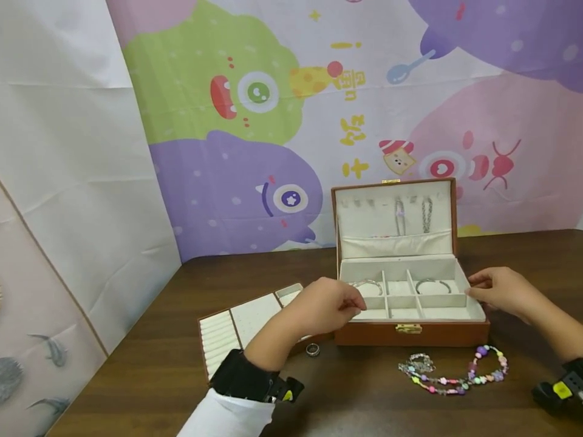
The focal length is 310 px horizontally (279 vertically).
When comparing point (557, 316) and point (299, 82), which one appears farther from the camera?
point (299, 82)

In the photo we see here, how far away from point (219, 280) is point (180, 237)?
0.16 m

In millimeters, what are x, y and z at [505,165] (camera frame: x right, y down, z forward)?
(440, -120, 595)

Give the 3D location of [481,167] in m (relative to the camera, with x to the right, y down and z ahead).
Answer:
(0.392, -0.118, 0.599)

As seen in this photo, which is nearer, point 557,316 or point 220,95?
point 557,316

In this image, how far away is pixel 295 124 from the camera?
2.063ft

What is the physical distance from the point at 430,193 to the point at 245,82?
0.43m

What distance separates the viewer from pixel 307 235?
30.58 inches

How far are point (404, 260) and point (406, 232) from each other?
0.06 m

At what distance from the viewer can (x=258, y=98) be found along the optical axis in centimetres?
61.0

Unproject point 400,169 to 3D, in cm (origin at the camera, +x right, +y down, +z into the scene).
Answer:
(23.5, -11.7, 64.4)

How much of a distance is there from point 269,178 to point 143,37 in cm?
36.2

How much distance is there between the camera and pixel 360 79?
57.4 centimetres

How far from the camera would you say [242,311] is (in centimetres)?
58.4

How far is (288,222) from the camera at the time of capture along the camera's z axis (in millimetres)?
764

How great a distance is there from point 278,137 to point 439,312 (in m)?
0.48

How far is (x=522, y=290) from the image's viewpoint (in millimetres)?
387

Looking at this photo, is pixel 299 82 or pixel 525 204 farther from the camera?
pixel 525 204

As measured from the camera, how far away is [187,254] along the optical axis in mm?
818

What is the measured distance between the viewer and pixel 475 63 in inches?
20.13

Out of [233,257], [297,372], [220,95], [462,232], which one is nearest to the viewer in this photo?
[297,372]

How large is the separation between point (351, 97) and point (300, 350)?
522 millimetres

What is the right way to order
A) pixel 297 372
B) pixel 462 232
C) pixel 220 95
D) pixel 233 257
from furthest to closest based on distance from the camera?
1. pixel 233 257
2. pixel 462 232
3. pixel 220 95
4. pixel 297 372
